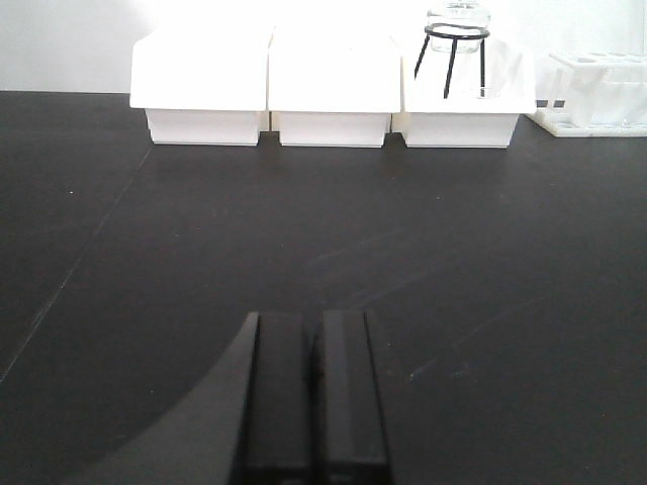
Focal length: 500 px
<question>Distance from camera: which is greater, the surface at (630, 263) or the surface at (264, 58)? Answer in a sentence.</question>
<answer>The surface at (264, 58) is deeper.</answer>
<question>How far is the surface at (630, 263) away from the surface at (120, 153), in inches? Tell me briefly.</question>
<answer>approx 20.8 in</answer>
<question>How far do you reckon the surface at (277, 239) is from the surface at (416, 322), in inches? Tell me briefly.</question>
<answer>About 5.7 in apart.</answer>
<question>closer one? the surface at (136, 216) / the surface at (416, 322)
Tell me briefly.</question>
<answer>The surface at (416, 322), it seems.</answer>
